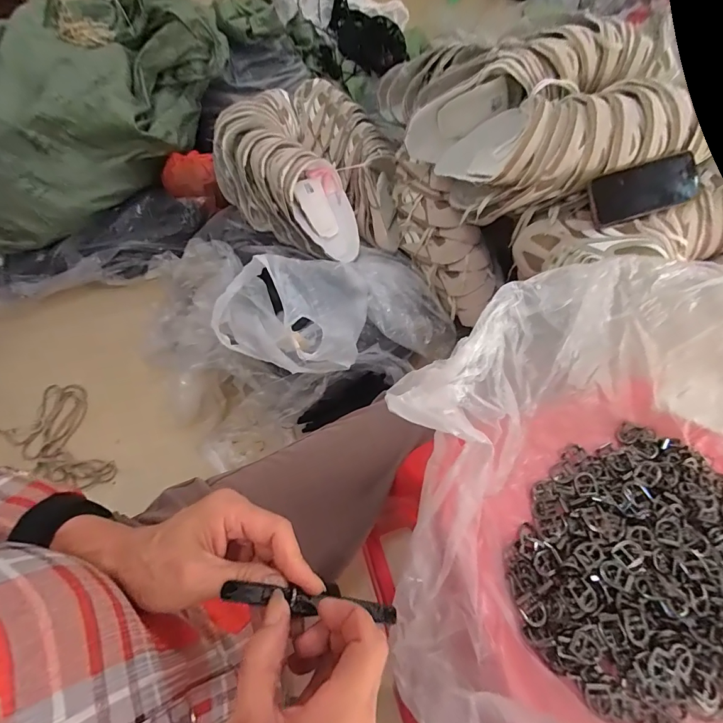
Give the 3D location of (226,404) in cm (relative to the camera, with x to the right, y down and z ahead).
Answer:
(-29.3, 9.4, 84.1)

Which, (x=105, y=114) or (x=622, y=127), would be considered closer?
(x=622, y=127)

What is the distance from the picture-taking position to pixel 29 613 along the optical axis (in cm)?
16.2

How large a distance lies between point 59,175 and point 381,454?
3.975 feet

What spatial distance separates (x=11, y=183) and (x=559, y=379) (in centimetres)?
143.3

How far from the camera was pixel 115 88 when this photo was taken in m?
0.908

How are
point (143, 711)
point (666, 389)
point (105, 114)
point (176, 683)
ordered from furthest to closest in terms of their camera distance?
point (105, 114), point (666, 389), point (176, 683), point (143, 711)

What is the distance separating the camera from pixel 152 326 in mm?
966

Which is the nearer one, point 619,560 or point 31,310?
point 619,560

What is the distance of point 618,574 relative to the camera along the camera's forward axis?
289mm

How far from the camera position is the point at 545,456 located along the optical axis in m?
0.348

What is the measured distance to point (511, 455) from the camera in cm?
30.3

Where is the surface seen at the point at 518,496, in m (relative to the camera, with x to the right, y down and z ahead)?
(0.134, 0.115, 0.330)

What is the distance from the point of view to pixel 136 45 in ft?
3.216

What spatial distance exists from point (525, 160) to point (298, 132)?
0.586 m

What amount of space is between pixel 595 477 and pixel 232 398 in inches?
27.40

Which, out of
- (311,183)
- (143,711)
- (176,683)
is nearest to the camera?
(143,711)

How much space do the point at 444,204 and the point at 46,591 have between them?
82.8 cm

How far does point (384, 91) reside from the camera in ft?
3.165

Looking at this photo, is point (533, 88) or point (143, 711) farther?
point (533, 88)

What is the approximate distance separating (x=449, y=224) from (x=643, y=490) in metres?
0.633

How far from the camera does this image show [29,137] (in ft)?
3.238

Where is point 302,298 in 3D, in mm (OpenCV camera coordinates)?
(-99, -106, 652)
